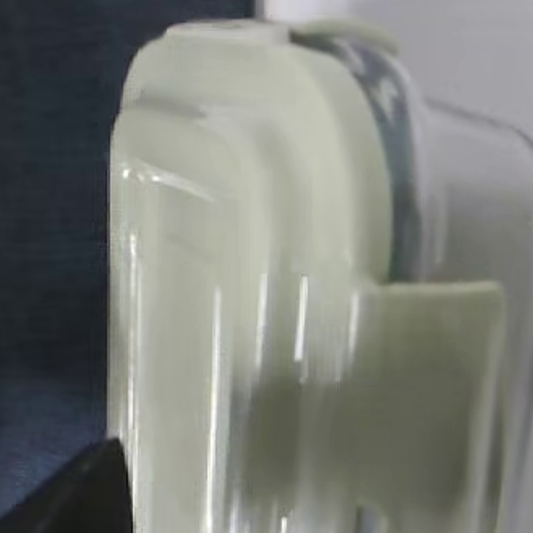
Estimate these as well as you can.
In the wrist camera image, what side-to-side and up-down translation aligns the tool tip with the box @ (282, 447)? Give it in m. Roughly is fine.
=> left by 0.01 m, up by 0.01 m
